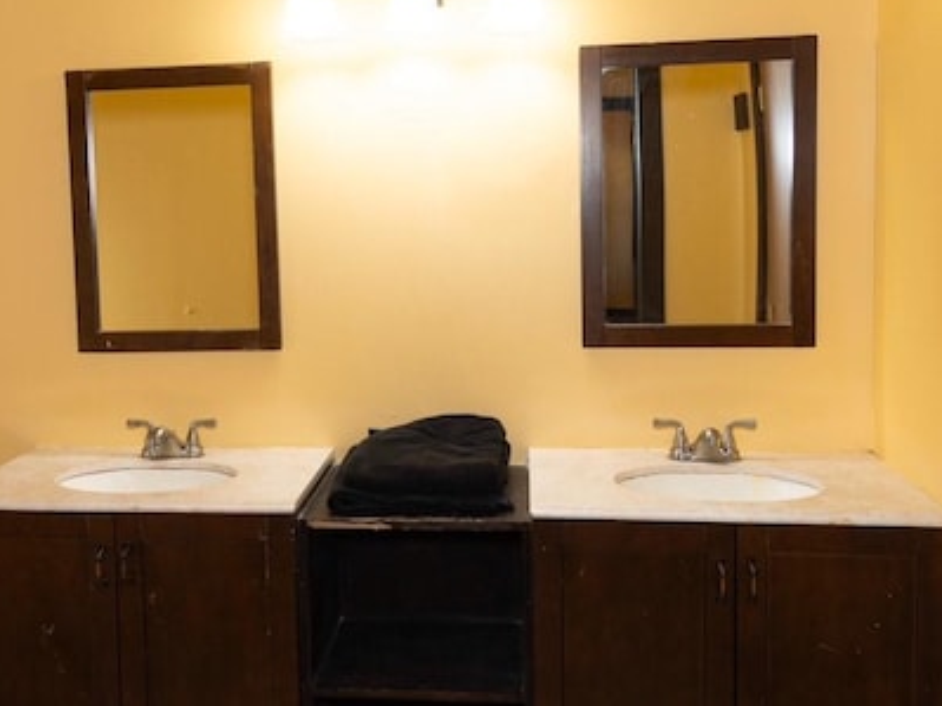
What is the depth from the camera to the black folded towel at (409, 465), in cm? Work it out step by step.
Opposite edges: (337, 468), (510, 468)
Physical span parallel to the image plane ≈ 34.4 cm
Span in pixels = 510 − 337 = 173 px
Focal length ≈ 1170 px
Distance = focal length × physical span ÷ span in pixels = 1170 × 34.4 ÷ 173 = 232.6 cm
